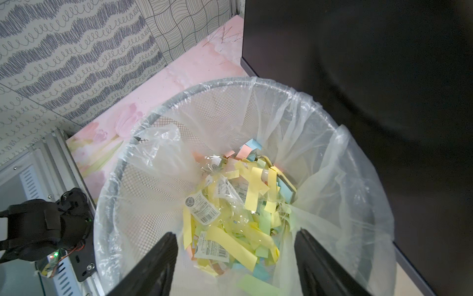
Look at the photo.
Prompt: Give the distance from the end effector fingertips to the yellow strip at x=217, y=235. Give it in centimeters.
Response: 16.1

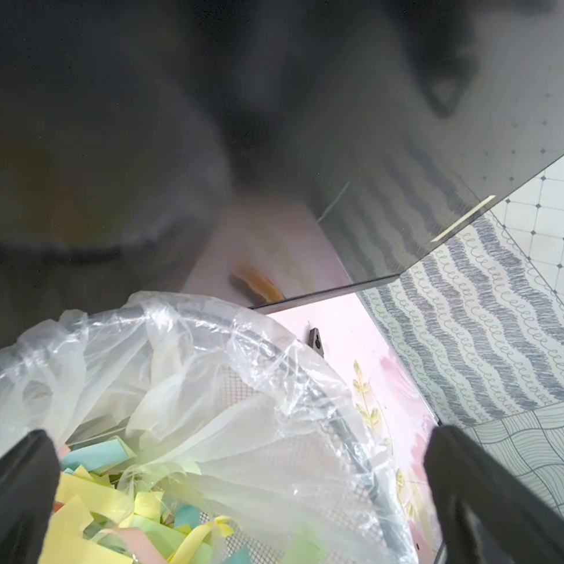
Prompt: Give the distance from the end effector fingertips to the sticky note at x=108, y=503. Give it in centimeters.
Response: 22.1

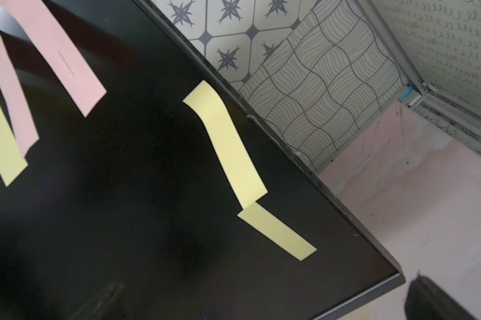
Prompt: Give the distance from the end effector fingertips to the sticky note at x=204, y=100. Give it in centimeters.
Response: 11.6

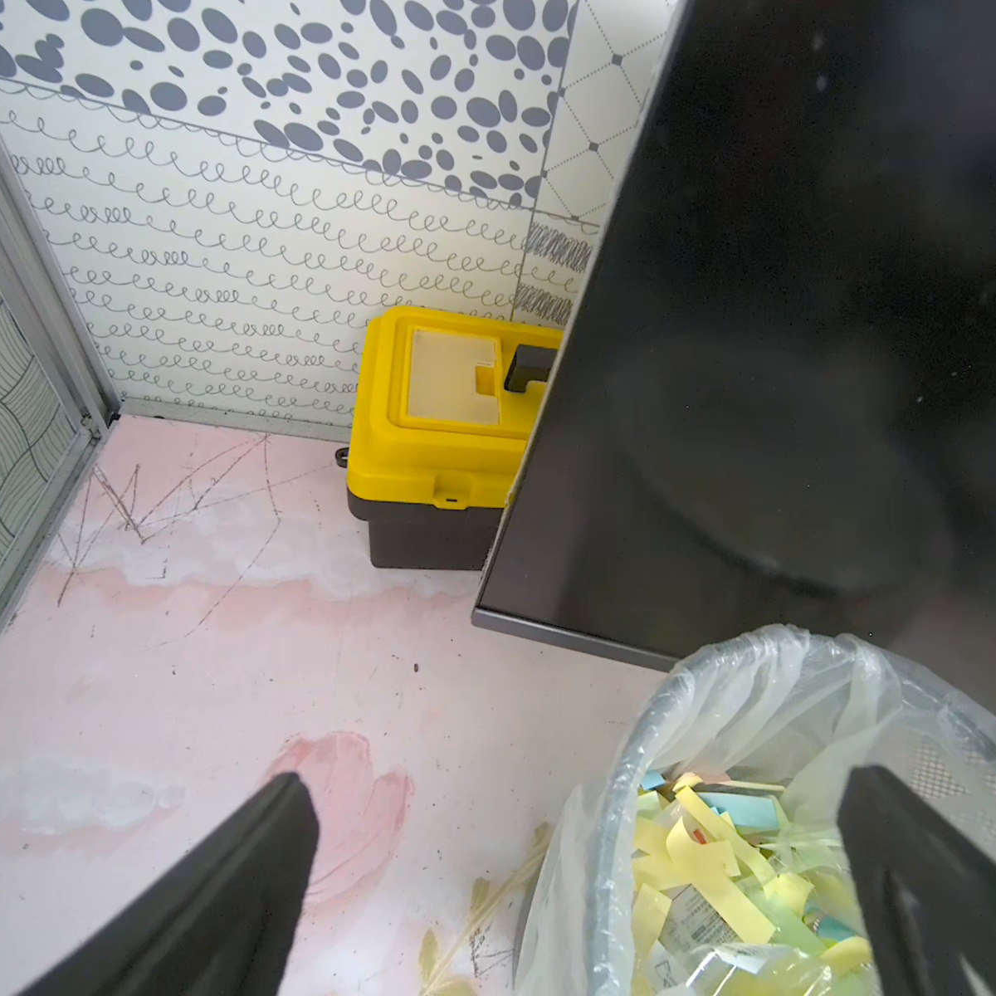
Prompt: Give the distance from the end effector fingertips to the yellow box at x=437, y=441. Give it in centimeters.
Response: 33.5

